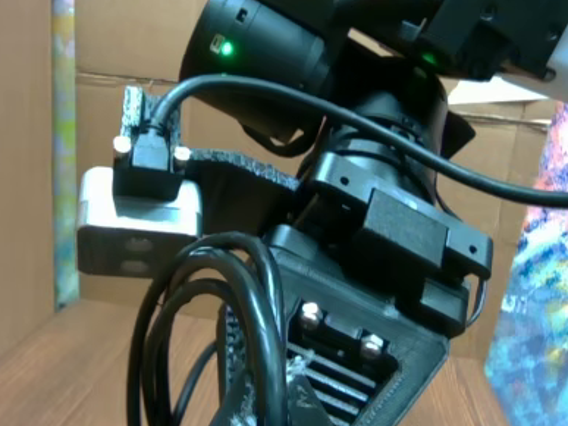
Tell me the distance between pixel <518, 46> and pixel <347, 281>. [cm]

12.2

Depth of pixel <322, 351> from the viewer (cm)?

14.9

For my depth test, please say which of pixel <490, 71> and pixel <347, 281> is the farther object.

pixel <490, 71>

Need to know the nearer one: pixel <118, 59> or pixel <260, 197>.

pixel <260, 197>

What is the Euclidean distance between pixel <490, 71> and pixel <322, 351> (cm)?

12.9

